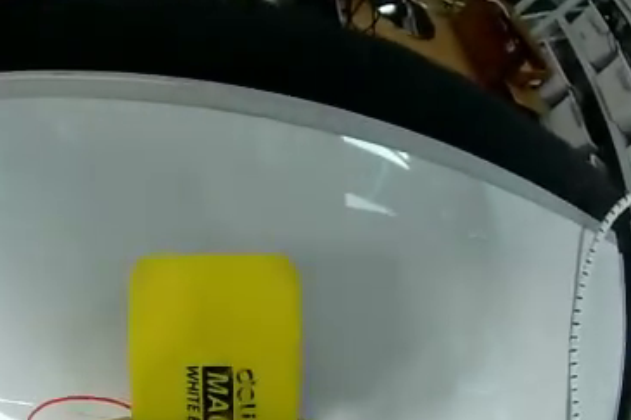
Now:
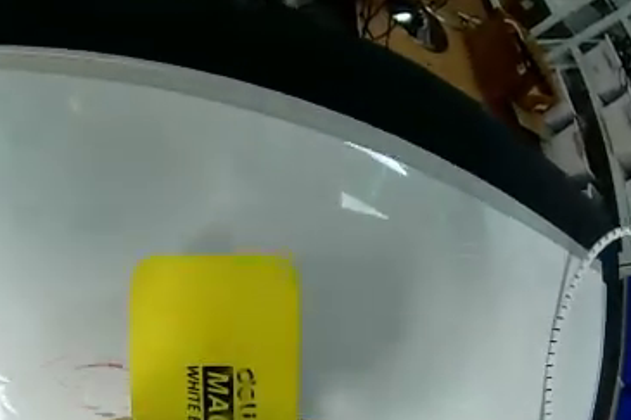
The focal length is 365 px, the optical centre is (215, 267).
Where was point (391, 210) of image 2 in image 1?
[394, 202]
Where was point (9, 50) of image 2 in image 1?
out of view
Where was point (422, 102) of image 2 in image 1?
[414, 88]
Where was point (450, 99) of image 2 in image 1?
[442, 82]
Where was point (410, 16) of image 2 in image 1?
[394, 7]
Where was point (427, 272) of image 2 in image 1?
[436, 261]
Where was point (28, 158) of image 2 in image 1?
[18, 182]
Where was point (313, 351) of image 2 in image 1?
[323, 354]
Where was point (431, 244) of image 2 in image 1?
[437, 232]
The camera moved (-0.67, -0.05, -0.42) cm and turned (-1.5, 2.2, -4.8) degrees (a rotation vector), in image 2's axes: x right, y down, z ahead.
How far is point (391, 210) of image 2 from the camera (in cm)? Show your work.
Match in image 1: (394, 202)
Lens distortion: too large to triangulate
Estimated depth ≈ 17.7 cm
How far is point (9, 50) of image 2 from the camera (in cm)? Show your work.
Match in image 1: out of view, so can't triangulate
Estimated depth ≈ 14.7 cm
